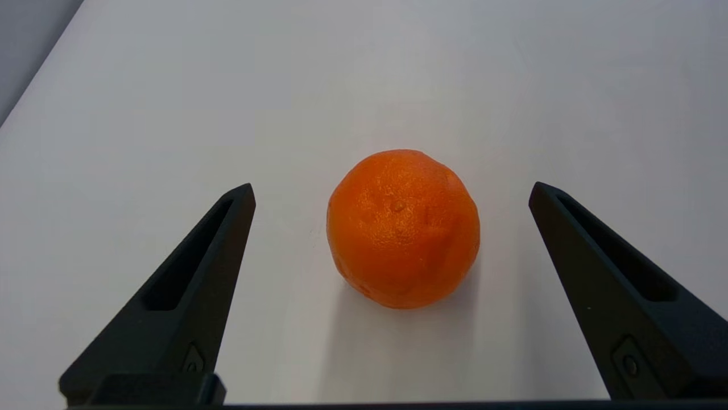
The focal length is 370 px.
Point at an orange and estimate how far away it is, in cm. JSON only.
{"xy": [404, 228], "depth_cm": 14.8}
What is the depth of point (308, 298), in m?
0.216
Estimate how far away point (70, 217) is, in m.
0.264
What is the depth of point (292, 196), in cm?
24.4
